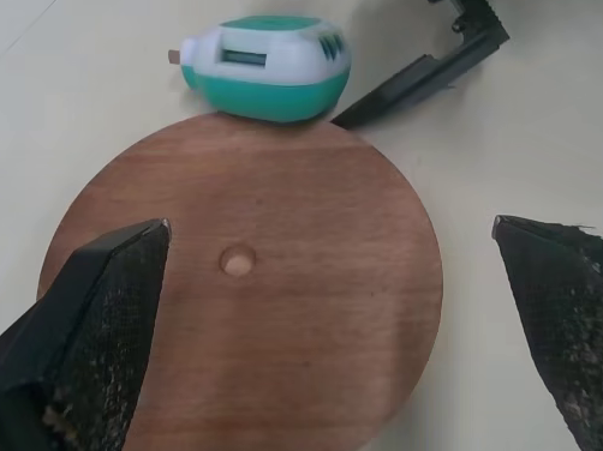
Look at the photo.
Across, is the teal-and-white gadget bigger than 0.09m? (Y/N) Answer: N.
Figure out the length of the teal-and-white gadget. Give it in metres. Number only. Answer: 0.073
How far does the camera sit from the teal-and-white gadget in metres? Number only. Answer: 0.185
